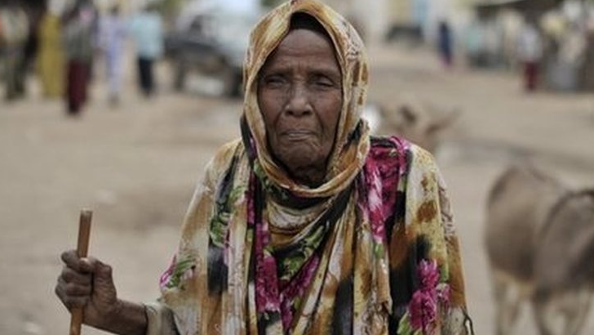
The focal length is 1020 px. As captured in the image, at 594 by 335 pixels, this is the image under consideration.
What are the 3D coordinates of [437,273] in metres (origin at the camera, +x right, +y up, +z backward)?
(0.31, -0.24, -2.26)

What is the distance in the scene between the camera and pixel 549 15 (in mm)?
34557

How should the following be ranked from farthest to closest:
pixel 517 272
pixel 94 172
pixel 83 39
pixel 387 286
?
pixel 83 39 > pixel 94 172 > pixel 517 272 > pixel 387 286

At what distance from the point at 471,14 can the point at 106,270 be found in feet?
192

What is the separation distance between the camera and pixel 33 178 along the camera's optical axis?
1075cm

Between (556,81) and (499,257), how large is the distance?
2151 centimetres

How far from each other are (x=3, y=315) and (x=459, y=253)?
13.5 ft

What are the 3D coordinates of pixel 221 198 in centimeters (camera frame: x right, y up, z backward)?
(-17, -7, -228)

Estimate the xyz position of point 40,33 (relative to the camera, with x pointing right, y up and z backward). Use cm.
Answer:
(-512, 266, -2041)

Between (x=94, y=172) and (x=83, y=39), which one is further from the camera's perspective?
(x=83, y=39)

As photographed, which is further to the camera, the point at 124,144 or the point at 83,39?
the point at 83,39

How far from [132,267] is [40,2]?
20.8m

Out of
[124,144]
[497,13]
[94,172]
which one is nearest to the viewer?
[94,172]

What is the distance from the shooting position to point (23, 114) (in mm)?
17216

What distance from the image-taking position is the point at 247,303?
218 centimetres

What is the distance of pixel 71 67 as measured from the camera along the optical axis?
17.0 meters

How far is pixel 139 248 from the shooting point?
8.16 m

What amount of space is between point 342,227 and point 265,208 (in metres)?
0.17

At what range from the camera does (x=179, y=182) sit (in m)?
11.1

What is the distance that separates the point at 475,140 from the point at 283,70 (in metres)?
14.5

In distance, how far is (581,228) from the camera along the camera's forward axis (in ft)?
18.1

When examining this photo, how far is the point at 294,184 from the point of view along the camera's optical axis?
218cm

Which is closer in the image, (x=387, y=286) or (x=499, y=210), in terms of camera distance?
(x=387, y=286)
